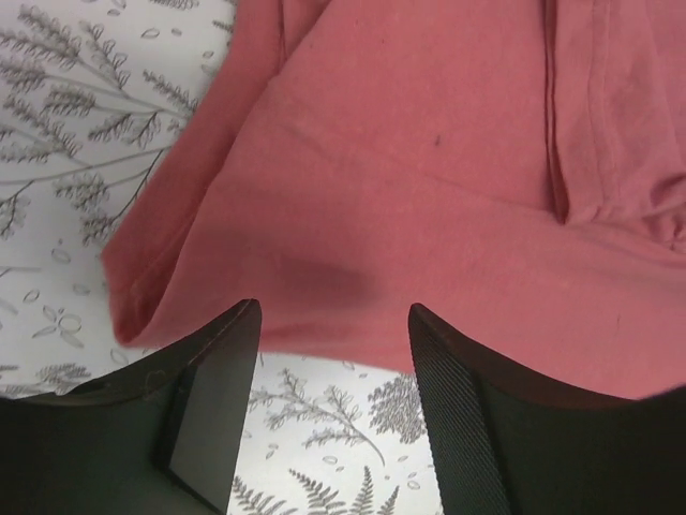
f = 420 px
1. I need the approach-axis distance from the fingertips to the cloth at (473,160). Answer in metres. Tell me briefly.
Roughly 0.069 meters ahead of the tips.
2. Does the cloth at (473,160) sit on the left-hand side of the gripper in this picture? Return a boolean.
False
